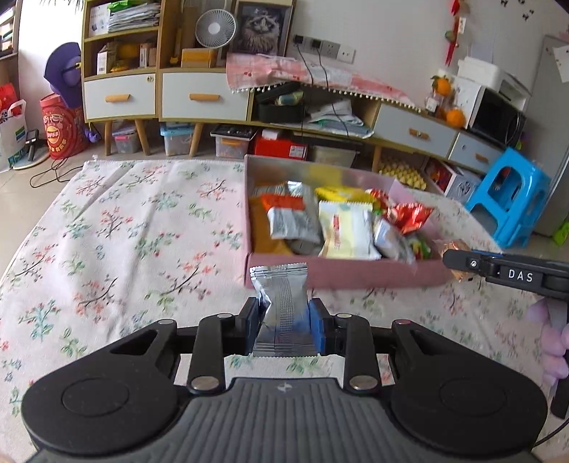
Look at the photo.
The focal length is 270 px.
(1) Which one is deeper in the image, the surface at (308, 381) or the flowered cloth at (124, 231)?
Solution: the flowered cloth at (124, 231)
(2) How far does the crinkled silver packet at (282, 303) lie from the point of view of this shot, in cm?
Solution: 15 cm
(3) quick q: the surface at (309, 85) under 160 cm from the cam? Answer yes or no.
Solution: yes
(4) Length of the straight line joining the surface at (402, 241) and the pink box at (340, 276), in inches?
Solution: 3 in
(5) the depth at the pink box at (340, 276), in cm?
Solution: 25 cm
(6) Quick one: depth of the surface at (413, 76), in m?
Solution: 1.15 m
